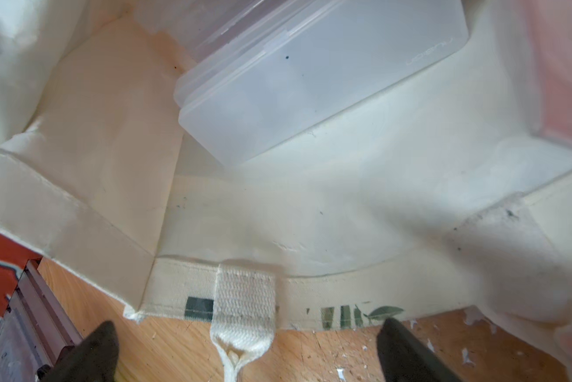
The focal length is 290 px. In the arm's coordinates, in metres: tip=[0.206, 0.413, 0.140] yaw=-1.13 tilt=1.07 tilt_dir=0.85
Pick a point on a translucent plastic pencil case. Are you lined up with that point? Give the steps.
Translucent plastic pencil case: pixel (321, 44)
Going straight down, the gripper lands at: (366, 333)
Offset right in the picture ~ 0.027 m, after correcting for the viewing angle (in raw pixels, the point is left of the landing spot)
Offset up in the picture ~ 0.130 m
Picture right, in the arm's axes = (cos(yaw), sin(yaw)) = (cos(-1.13), sin(-1.13)) = (0.427, -0.904)
Picture up, in the arm's axes = (-sin(yaw), cos(yaw)) = (0.904, 0.427)
Move = offset right * picture right + offset up * picture up = 0.027 * (0.427, -0.904) + 0.130 * (0.904, 0.427) = (0.129, 0.031) m
Target = tip + move = (0.206, 0.413) + (0.129, 0.031) = (0.335, 0.444) m
Length of the move = sqrt(0.129**2 + 0.031**2) = 0.133 m
Lined up (within 0.02 m)? 0.133 >= 0.02, so no
